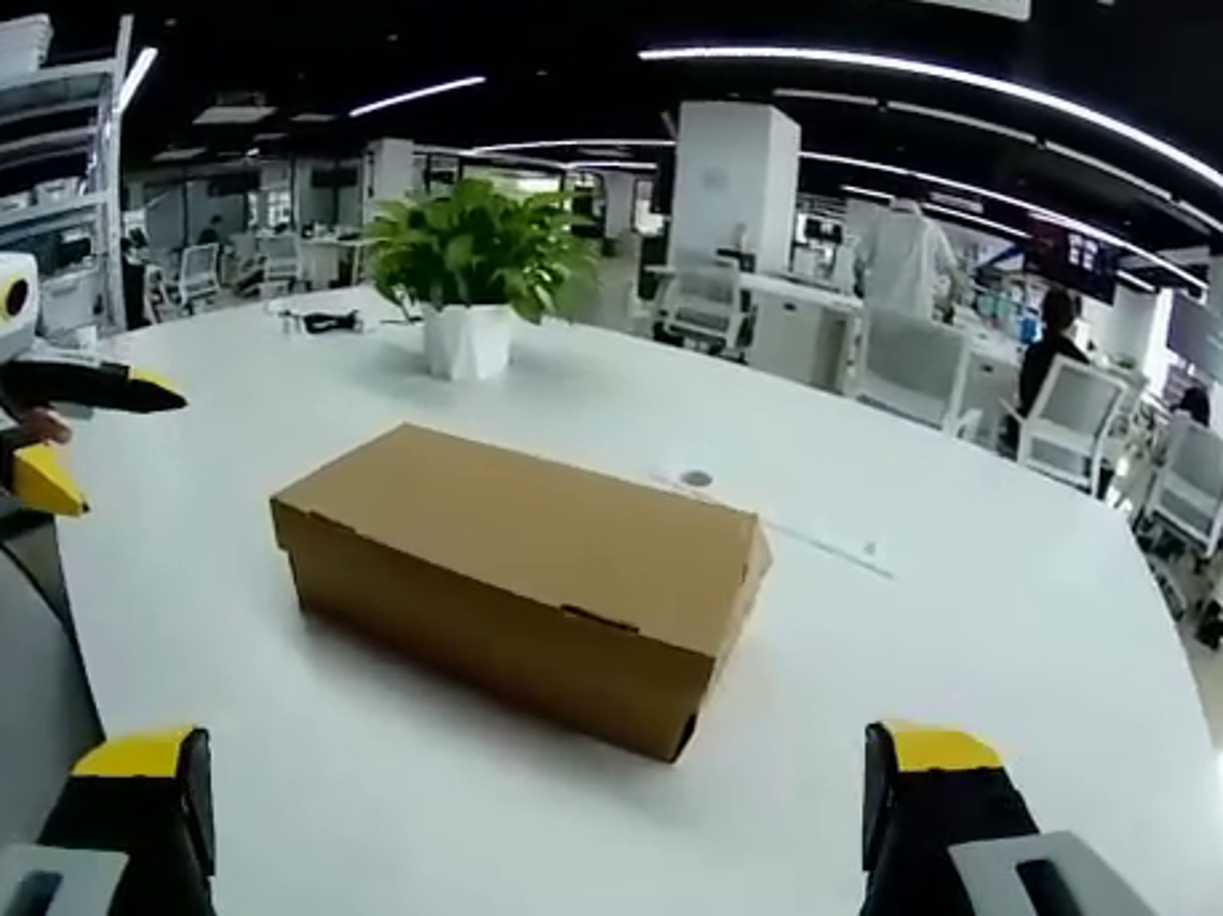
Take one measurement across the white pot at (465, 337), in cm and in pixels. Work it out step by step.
Real size ≈ 13.4 cm
Edges: (425, 343), (508, 343)
Size in pixels = 508 - 425 = 83 px
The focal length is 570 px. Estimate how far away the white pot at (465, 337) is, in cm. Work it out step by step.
Depth = focal length · real size / size in pixels = 570 · 13.4 / 83 = 92.0 cm
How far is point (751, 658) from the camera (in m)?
0.372
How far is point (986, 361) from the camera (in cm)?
208.2
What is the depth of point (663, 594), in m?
0.291
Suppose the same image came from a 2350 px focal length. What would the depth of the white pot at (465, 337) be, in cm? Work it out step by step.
Depth = focal length · real size / size in pixels = 2350 · 13.4 / 83 = 379.4 cm
